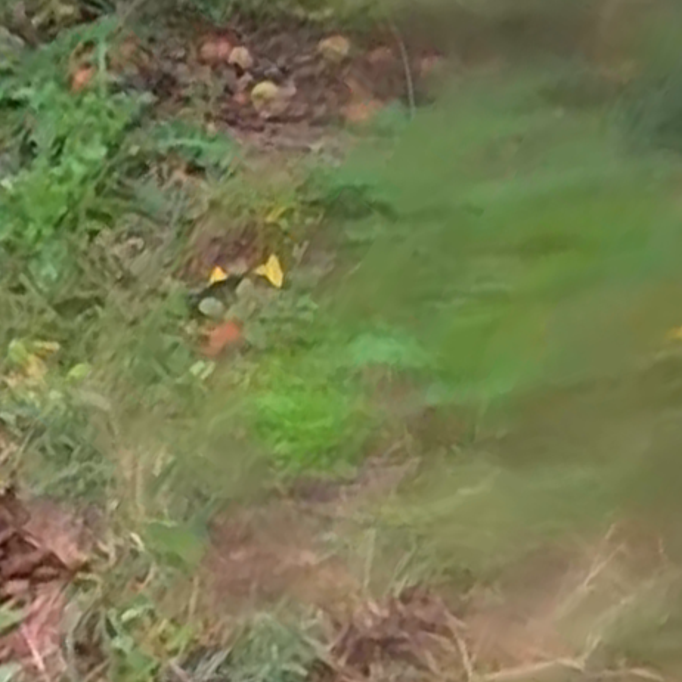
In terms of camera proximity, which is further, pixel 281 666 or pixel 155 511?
pixel 155 511

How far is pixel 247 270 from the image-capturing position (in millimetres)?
1845

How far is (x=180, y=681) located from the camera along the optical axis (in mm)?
1052

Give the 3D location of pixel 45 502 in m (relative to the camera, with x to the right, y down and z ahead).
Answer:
(-0.330, 0.180, 1.317)

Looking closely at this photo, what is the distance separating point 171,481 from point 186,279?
23.80 inches

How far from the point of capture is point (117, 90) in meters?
2.013

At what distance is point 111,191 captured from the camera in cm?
196.5

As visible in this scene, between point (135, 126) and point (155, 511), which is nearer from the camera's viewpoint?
point (155, 511)

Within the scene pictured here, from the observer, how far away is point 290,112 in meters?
2.411

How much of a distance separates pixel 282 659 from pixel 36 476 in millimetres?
440

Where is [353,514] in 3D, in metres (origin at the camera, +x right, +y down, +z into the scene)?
(0.014, 0.189, 1.298)

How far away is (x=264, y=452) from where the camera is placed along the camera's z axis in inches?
54.96

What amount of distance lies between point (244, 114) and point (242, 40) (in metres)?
0.347

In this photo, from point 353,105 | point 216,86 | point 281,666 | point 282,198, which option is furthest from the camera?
point 216,86

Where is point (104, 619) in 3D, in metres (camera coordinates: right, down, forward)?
(-0.221, 0.259, 1.109)

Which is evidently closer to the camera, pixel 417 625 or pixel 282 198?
pixel 417 625

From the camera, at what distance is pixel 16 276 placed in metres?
1.754

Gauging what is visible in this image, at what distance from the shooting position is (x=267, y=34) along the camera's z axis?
105.13 inches

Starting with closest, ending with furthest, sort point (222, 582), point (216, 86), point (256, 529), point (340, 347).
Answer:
1. point (222, 582)
2. point (256, 529)
3. point (340, 347)
4. point (216, 86)

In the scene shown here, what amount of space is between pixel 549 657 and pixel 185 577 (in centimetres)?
35.9

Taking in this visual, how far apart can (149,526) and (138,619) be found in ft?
0.347

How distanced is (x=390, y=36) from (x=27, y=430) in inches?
49.50

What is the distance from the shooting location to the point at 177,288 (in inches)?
72.44
